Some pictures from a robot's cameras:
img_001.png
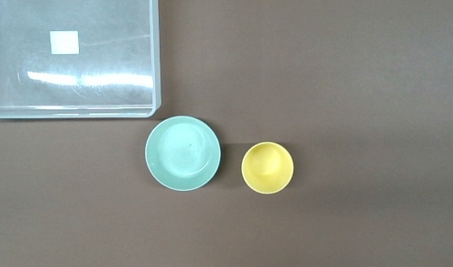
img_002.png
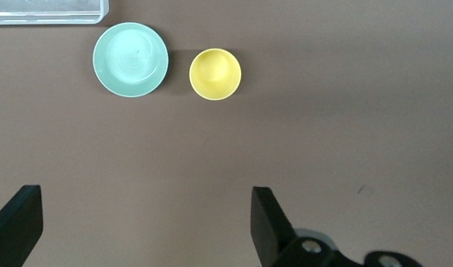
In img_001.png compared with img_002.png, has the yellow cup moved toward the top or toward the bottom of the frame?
Toward the bottom.
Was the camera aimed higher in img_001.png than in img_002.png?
Yes.
